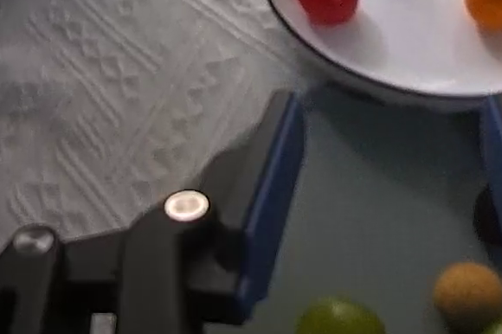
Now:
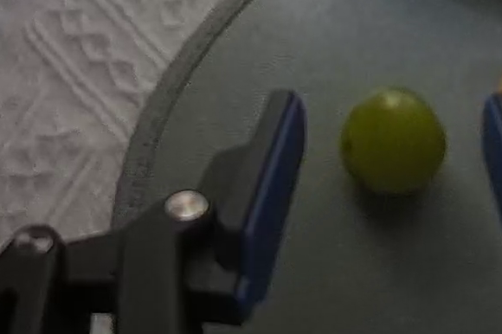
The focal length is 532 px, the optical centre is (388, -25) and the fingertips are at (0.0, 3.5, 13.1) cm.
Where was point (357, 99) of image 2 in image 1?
[307, 304]
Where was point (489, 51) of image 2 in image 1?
[432, 245]
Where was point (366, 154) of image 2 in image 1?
out of view
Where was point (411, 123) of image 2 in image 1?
[355, 326]
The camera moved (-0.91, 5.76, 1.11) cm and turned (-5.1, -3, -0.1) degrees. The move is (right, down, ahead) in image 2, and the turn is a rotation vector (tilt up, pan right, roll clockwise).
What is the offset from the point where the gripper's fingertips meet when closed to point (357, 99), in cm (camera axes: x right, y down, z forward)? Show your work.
Match in image 1: (307, 304)
Lens distortion: too large to triangulate
Depth ≈ 16.5 cm
Right of the camera = (x - centre x) * depth / focal length = (357 - 388) * 16.5 / 532 = -1.0 cm
Down from the camera = (y - centre y) * depth / focal length = (99 - (-25)) * 16.5 / 532 = 3.8 cm
From the fingertips = (right, down, depth) - fingertips = (-1.0, 3.8, 16.5) - (0.0, 3.5, 13.1) = (-1.0, 0.3, 3.4) cm
Is that point where the fingertips would close? no
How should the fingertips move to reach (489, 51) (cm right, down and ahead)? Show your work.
Match in image 1: (432, 245)
Lens distortion: too large to triangulate
Depth ≈ 18.1 cm
Right of the camera = (x - centre x) * depth / focal length = (489 - 388) * 18.1 / 532 = 3.4 cm
Down from the camera = (y - centre y) * depth / focal length = (51 - (-25)) * 18.1 / 532 = 2.6 cm
From the fingertips = (right, down, depth) - fingertips = (3.4, 2.6, 18.1) - (0.0, 3.5, 13.1) = (3.4, -0.9, 5.0) cm
Is that point where the fingertips would close? no
